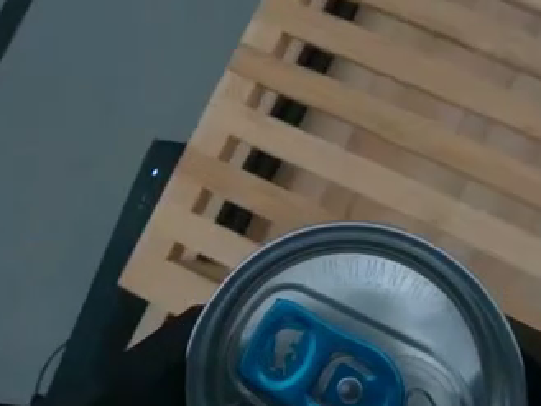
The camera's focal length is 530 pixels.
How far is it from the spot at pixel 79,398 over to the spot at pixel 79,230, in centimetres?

Somewhere around 127 centimetres.

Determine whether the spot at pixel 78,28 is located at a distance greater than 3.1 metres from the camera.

no

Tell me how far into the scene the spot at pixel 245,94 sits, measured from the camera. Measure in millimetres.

Approximately 243 millimetres.

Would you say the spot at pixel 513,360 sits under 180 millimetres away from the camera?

yes

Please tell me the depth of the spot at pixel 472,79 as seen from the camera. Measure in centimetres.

Around 23 centimetres.

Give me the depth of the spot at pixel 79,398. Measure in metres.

It's 0.07 metres away.

